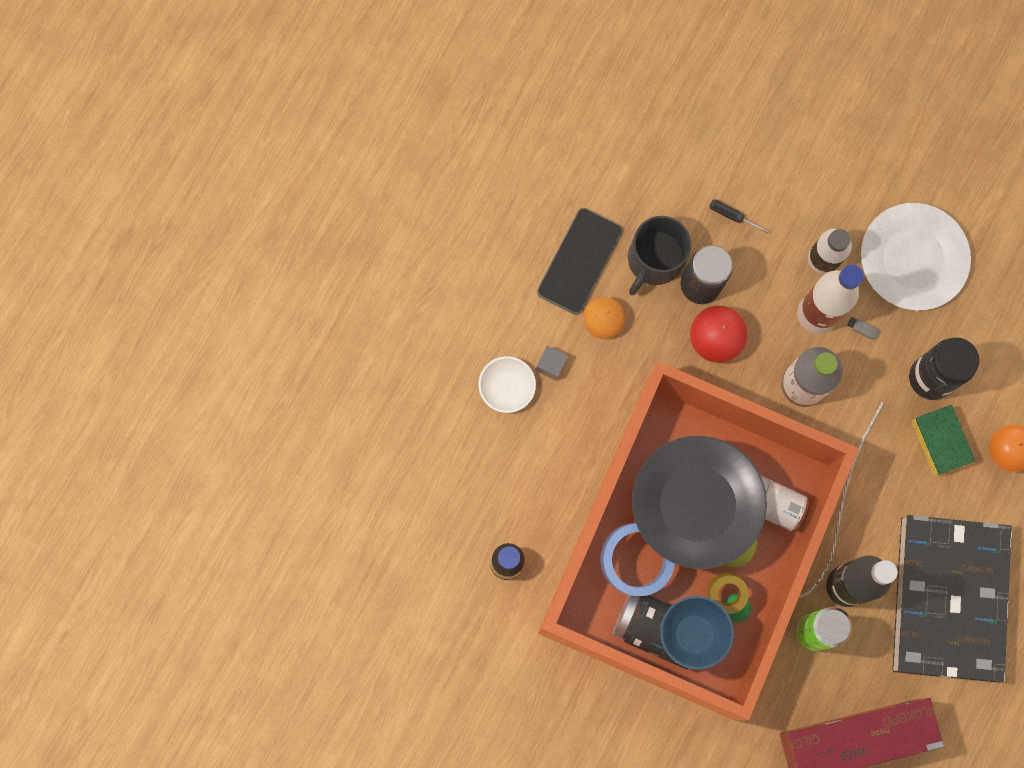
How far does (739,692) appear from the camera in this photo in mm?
2574

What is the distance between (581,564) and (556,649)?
0.124 m

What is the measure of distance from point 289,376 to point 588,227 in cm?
48.3

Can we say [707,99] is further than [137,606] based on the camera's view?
Yes

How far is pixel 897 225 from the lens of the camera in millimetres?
2737

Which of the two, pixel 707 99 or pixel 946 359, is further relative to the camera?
pixel 707 99

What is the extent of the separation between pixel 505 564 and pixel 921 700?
1.960ft

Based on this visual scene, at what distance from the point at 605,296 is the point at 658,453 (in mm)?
272

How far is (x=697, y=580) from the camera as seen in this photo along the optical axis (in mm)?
2634

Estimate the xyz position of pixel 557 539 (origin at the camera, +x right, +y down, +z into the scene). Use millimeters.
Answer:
(64, 220, 2640)

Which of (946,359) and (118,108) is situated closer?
(946,359)

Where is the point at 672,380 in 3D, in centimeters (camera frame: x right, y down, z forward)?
(22.2, -0.5, 258.1)

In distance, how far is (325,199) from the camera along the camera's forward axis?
2717 millimetres

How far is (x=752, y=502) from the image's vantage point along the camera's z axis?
255.7 cm

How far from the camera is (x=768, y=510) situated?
8.481 feet

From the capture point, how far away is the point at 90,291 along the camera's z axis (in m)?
2.678

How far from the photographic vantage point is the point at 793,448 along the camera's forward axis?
266.3 cm
